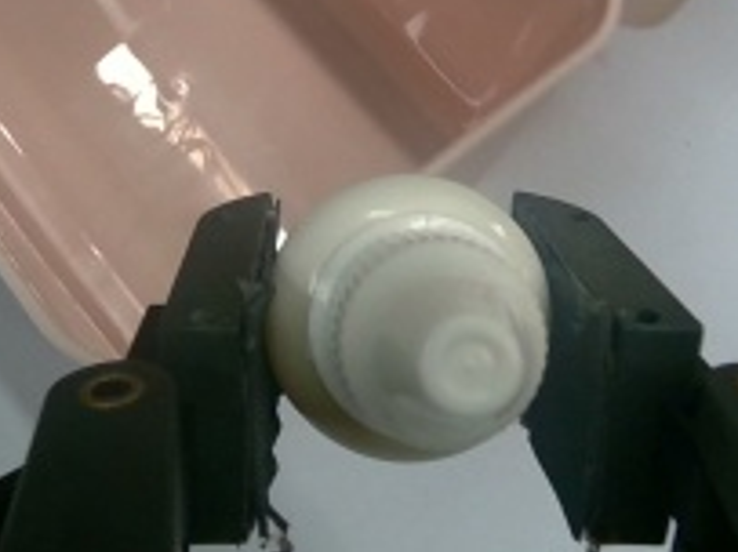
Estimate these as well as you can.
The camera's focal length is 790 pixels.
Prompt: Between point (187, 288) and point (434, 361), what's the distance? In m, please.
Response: About 0.027m apart.

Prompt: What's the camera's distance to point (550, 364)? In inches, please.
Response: 3.5in, roughly.

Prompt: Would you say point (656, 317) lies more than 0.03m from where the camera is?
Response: yep

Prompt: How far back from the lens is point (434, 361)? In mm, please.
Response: 75mm from the camera.

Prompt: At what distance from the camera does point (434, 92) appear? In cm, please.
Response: I'd estimate 29.9cm.

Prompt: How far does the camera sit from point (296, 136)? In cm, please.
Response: 30.2cm.

